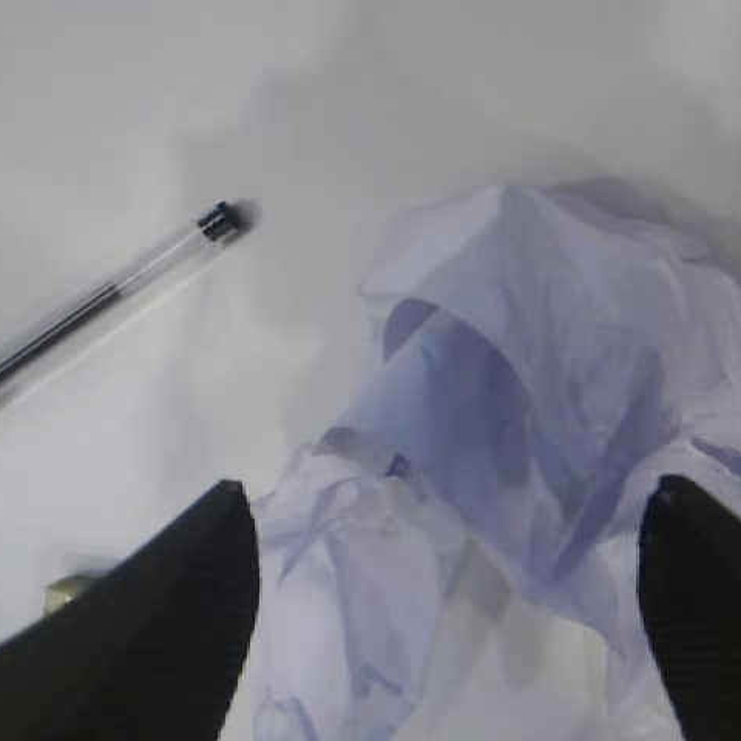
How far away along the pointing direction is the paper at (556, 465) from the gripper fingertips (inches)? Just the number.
0.4
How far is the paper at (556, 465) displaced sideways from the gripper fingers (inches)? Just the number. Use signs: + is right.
0.8
